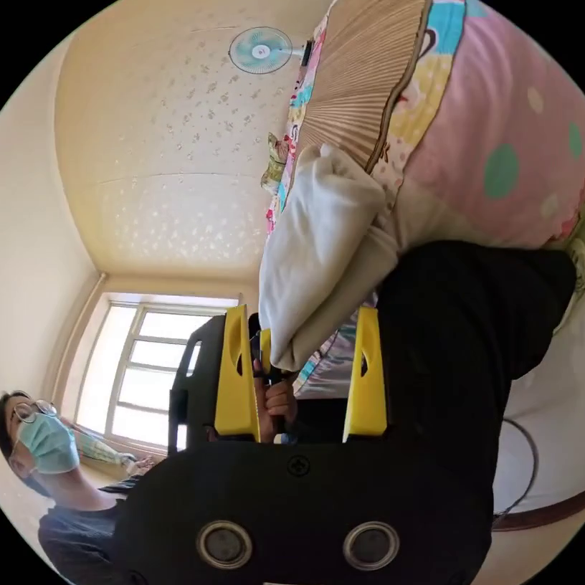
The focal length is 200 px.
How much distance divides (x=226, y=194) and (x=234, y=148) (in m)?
0.470

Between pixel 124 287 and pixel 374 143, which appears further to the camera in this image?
pixel 124 287

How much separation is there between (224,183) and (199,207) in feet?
1.254

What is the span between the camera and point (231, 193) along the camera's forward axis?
182.0cm

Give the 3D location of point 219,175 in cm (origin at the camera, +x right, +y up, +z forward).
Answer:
(-69.5, 111.9, 167.4)

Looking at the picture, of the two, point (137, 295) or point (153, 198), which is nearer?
point (153, 198)

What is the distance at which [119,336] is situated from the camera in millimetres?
2162

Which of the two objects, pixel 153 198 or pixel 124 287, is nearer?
pixel 153 198

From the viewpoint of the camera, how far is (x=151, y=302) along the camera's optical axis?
8.246 ft

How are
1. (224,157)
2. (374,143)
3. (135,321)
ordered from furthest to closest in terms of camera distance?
(135,321) > (224,157) > (374,143)

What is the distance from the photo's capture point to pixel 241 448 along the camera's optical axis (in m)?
0.044

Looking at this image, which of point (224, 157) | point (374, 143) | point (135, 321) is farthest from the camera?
point (135, 321)

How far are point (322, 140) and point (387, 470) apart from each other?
1.906 ft

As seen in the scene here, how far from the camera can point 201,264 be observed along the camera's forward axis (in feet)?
8.067

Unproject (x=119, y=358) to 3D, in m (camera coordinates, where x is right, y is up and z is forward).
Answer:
(-2.276, -0.801, 1.956)

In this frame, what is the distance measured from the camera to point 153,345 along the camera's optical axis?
7.176 ft

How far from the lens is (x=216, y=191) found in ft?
5.871

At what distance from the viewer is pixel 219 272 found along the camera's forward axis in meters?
2.567

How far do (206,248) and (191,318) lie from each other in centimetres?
99.1

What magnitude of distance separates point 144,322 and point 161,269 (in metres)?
0.789

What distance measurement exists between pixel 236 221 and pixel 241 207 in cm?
17.9

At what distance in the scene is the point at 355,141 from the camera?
242 millimetres

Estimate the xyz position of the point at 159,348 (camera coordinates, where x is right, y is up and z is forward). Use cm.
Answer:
(-170.5, -67.9, 217.5)
